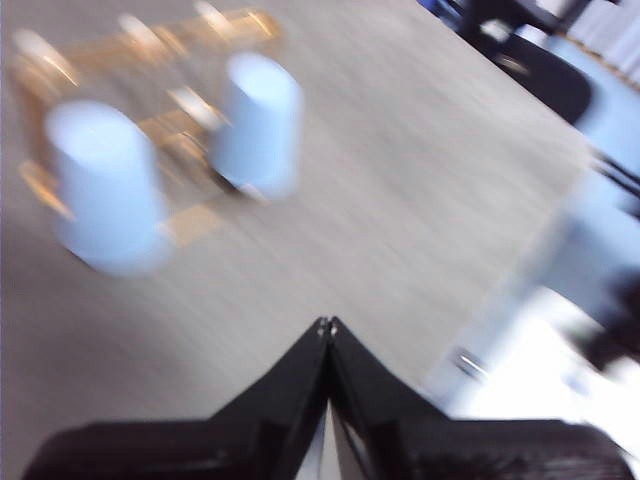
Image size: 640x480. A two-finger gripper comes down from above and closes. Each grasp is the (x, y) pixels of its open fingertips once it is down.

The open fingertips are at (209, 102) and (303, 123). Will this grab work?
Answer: Yes

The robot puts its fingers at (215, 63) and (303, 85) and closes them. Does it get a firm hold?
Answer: No

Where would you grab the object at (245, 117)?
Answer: [[214, 83], [295, 129]]

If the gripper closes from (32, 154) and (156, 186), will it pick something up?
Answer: Yes

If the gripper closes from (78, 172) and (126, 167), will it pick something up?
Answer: No

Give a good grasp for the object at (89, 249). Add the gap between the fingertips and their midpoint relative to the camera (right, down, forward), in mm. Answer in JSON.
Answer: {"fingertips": [[36, 173], [162, 166]], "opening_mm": 85, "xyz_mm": [-168, -53, 342]}

